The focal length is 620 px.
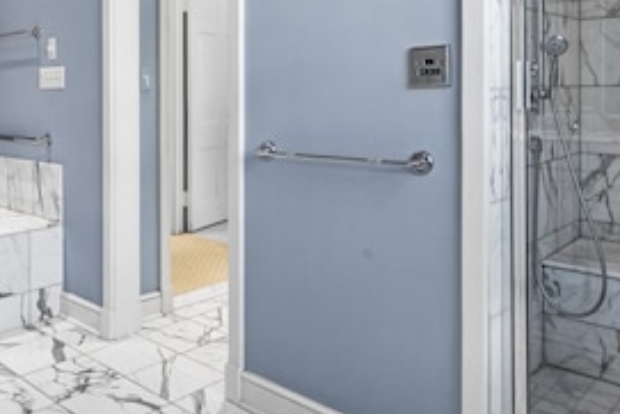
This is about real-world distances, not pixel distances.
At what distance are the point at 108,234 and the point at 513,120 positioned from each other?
174cm

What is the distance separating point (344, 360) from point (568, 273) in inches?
29.4

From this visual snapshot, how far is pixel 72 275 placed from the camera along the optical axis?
2.89 metres

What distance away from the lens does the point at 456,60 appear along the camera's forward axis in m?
1.59

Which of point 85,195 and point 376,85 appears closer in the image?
point 376,85

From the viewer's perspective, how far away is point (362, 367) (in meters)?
1.92

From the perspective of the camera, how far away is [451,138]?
164cm

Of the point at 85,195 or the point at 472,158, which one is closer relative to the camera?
the point at 472,158

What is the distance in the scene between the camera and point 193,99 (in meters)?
4.61

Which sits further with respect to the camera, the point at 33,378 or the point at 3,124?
the point at 3,124

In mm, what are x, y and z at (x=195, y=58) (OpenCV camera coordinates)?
(-873, -1123, 4512)

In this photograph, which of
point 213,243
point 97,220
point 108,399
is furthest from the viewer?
point 213,243

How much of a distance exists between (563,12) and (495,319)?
96 centimetres

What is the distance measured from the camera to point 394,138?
1.74 m

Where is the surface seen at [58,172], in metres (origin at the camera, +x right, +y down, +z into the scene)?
(-1.21, -0.16, 2.84)

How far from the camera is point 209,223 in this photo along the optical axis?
4954mm

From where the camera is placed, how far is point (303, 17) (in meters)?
1.85

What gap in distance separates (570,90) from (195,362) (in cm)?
169

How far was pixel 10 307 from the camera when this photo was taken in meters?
2.75

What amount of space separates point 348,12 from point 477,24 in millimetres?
379

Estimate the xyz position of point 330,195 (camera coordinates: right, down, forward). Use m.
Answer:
(0.05, -0.04, 1.90)

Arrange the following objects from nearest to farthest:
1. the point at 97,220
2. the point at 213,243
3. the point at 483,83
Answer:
the point at 483,83
the point at 97,220
the point at 213,243

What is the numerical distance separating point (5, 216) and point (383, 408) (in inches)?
80.5
